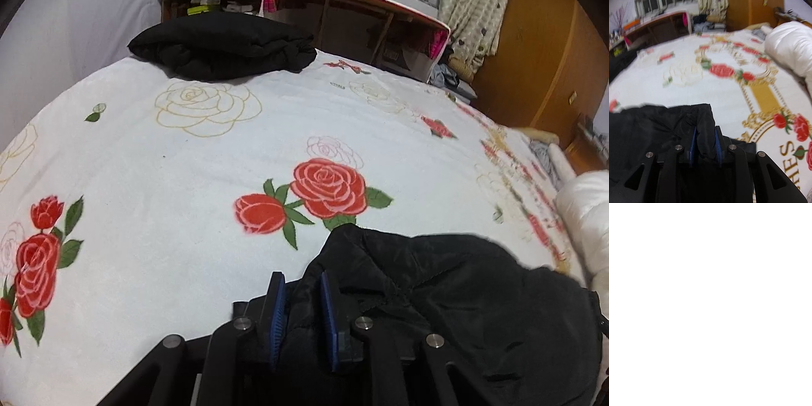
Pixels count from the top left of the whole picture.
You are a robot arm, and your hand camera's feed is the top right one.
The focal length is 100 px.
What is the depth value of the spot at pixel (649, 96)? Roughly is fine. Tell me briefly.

11 inches.

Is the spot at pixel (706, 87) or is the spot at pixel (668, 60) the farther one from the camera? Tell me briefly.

The spot at pixel (668, 60), it's more distant.

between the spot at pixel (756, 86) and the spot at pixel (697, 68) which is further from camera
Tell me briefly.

The spot at pixel (697, 68) is farther.

